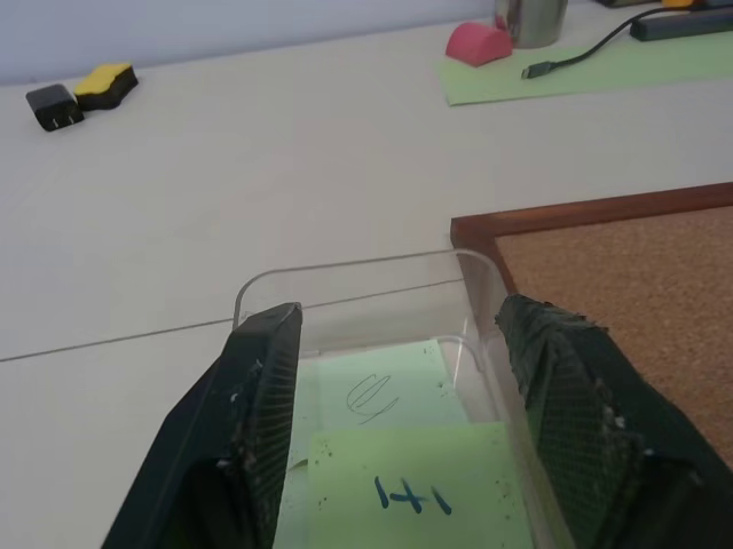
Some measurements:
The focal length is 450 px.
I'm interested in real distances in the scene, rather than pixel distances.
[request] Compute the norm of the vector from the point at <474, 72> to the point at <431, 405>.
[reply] A string stretched from the point at <474, 72> to the point at <431, 405> would measure 0.385 metres.
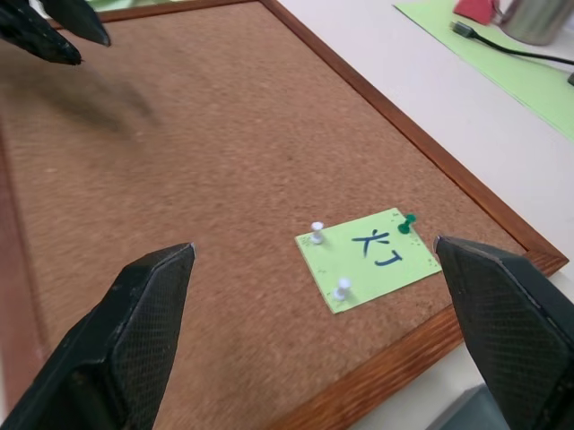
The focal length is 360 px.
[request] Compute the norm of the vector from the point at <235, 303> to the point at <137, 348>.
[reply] A string stretched from the point at <235, 303> to the point at <137, 348> would measure 0.114 metres.
